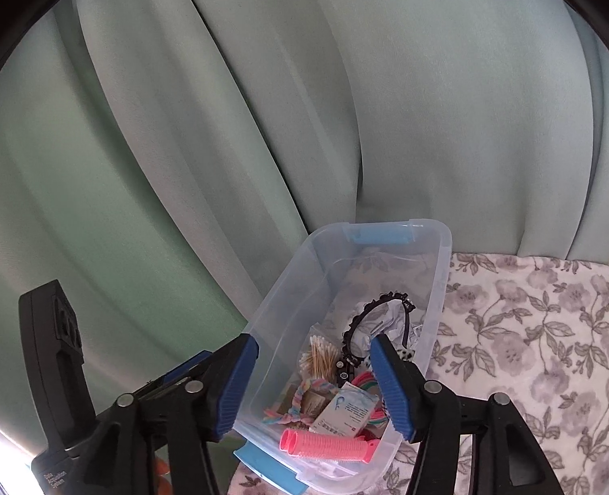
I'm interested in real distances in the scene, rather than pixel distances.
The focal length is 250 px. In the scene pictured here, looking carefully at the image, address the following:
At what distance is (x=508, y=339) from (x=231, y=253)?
0.41 meters

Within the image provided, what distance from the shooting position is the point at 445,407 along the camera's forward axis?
57mm

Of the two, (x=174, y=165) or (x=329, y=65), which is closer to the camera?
(x=174, y=165)

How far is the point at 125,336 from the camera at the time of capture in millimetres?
275

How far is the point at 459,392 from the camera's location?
23.8cm

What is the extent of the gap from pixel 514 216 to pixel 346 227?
0.28 m

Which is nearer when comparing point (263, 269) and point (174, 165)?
point (174, 165)

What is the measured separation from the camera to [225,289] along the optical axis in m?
0.32

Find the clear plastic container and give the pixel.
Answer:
(443, 247)

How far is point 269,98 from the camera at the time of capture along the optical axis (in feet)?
0.97

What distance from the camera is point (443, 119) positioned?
0.24 m

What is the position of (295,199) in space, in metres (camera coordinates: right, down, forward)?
(-0.015, -0.077, 0.395)

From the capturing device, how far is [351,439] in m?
0.17

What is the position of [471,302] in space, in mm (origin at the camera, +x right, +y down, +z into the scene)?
(269, 82, 328)

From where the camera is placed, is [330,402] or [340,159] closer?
[330,402]

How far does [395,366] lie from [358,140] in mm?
329

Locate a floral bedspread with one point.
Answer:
(528, 311)

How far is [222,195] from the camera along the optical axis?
1.044 ft

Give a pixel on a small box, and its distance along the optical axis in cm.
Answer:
[347, 412], 21.7 cm

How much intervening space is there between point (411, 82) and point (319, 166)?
18.7 cm
